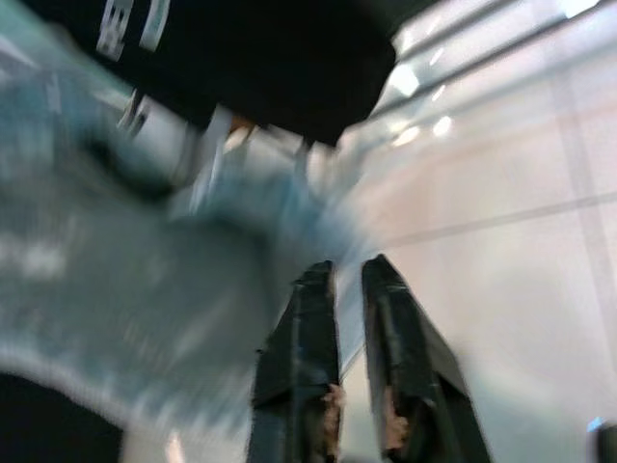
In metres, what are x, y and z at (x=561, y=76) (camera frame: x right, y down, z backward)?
(0.478, -0.283, -0.734)

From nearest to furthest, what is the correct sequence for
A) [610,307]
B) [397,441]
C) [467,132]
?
[397,441] → [610,307] → [467,132]

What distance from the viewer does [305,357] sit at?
0.069 m

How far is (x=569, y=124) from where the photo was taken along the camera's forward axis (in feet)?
2.302

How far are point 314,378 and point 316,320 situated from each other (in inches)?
0.52

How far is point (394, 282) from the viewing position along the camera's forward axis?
0.086 metres

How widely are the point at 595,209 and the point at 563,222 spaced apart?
0.048 m

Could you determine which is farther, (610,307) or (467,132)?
(467,132)

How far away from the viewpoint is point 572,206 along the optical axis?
661 mm

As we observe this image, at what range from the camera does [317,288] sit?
86 mm

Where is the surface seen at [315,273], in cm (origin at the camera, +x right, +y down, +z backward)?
(0.2, 1.1, -9.4)

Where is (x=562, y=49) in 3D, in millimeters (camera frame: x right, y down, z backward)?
(487, -340, -746)

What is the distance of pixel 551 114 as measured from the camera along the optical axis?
0.728 metres

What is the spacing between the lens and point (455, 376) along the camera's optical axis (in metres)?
0.069

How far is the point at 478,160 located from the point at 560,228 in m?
0.205

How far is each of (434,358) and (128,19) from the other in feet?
2.195

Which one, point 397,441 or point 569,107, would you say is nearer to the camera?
point 397,441

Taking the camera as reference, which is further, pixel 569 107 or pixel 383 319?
pixel 569 107

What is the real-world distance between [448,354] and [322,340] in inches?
0.94

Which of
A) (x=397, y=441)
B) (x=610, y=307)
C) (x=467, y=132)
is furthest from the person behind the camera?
(x=467, y=132)

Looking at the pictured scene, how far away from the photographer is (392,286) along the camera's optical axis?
0.274 ft

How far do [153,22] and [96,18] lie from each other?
0.077m

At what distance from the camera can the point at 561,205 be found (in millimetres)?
673
